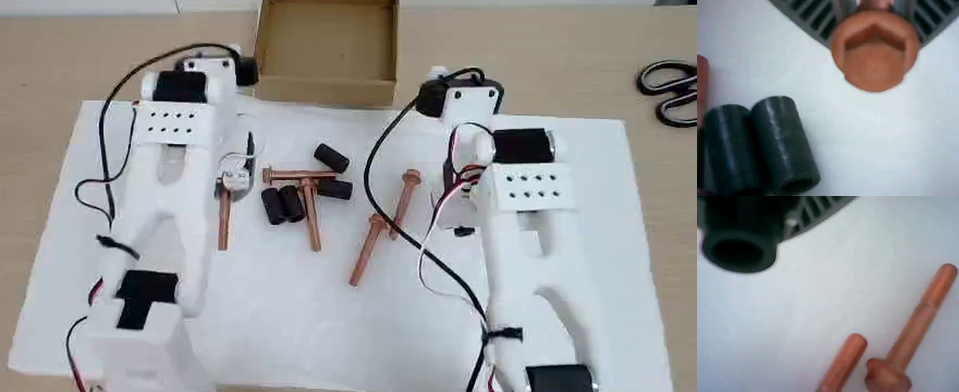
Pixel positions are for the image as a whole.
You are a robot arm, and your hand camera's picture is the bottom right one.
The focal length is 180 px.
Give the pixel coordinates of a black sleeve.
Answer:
(738, 242)

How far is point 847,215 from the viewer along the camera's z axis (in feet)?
0.584

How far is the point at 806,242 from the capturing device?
18.3 centimetres
